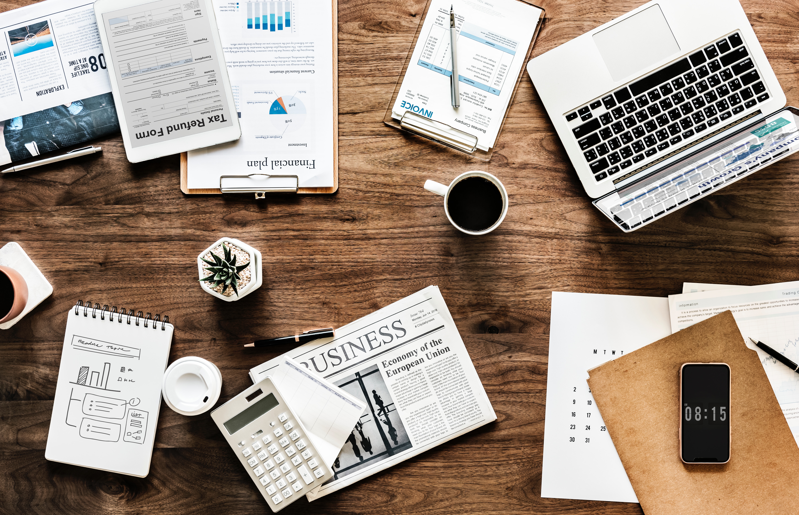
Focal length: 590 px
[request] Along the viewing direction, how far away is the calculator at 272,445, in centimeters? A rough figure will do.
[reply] roughly 82 cm
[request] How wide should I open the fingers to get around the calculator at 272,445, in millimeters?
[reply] roughly 99 mm
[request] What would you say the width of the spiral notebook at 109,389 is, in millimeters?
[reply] roughly 145 mm
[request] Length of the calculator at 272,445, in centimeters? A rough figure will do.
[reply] roughly 16 cm
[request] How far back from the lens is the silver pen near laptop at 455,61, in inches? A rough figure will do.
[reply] roughly 32 in
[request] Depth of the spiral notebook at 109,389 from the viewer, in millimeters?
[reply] roughly 840 mm
